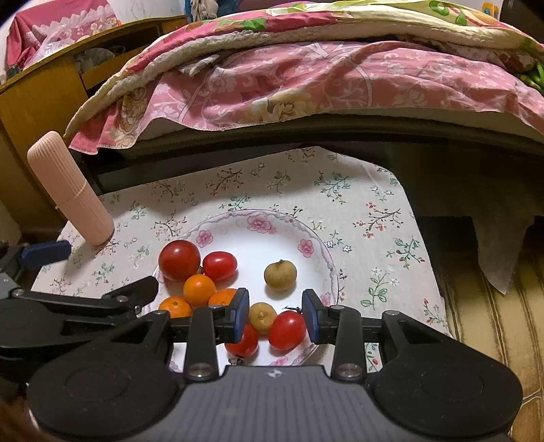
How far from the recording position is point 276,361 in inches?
7.43

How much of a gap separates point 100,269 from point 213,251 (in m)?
0.189

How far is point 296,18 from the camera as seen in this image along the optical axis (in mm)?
247

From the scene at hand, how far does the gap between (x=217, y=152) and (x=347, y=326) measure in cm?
31.4

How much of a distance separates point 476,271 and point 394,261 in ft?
1.491

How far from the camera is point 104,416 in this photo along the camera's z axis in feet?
0.107

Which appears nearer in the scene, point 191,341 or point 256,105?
point 191,341

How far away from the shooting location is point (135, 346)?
0.196 feet

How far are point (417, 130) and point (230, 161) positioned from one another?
274mm

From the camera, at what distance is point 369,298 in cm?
22.4

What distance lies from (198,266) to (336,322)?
0.579 feet

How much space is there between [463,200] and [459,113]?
170mm

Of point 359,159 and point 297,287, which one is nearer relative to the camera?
point 297,287

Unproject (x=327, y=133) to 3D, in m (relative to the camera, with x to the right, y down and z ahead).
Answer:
(0.072, -0.137, 0.318)

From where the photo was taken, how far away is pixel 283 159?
33.5cm

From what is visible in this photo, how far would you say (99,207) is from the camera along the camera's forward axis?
12.37 inches

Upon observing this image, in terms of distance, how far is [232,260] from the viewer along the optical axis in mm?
249

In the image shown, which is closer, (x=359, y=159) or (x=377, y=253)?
(x=377, y=253)

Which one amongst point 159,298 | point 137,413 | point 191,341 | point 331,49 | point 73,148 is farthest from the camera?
point 73,148

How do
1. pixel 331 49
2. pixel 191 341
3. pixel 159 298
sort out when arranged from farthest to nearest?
pixel 331 49, pixel 159 298, pixel 191 341

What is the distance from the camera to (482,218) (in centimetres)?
45.8

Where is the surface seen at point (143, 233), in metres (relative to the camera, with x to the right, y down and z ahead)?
(-0.189, -0.002, 0.337)

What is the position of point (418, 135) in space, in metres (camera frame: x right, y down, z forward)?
(0.206, -0.142, 0.301)
